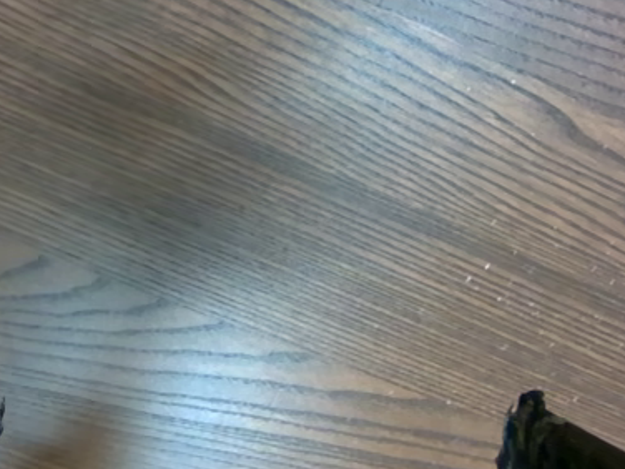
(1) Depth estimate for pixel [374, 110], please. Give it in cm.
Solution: Close to 24.6 cm.
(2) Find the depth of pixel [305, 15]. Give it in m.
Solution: I'd estimate 0.230 m.
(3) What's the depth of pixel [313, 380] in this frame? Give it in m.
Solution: Estimated at 0.289 m.
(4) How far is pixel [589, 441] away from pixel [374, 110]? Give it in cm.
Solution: About 18.5 cm.
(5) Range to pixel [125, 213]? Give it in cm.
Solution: The camera is 24.9 cm from pixel [125, 213].
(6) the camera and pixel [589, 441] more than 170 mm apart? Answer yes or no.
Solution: No.
